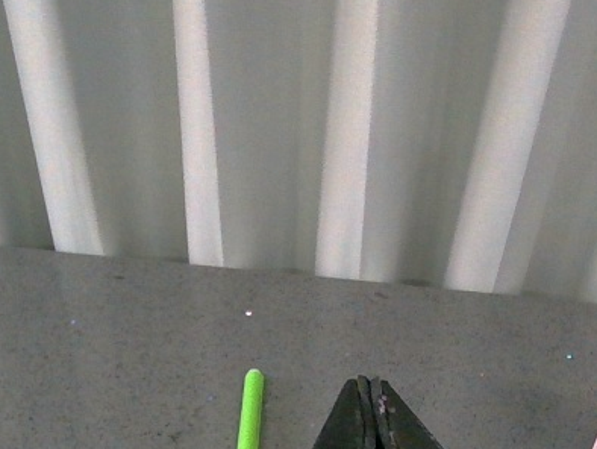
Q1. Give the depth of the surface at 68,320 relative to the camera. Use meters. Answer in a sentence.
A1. As far as I can tell, the surface at 68,320 is 0.579m from the camera.

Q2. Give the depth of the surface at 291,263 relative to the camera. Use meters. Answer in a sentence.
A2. As far as I can tell, the surface at 291,263 is 0.711m from the camera.

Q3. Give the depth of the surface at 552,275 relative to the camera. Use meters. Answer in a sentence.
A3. As far as I can tell, the surface at 552,275 is 0.678m from the camera.

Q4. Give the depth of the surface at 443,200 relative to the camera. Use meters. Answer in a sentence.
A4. As far as I can tell, the surface at 443,200 is 0.651m from the camera.

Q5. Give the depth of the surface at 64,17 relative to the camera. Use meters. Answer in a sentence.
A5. As far as I can tell, the surface at 64,17 is 0.564m from the camera.

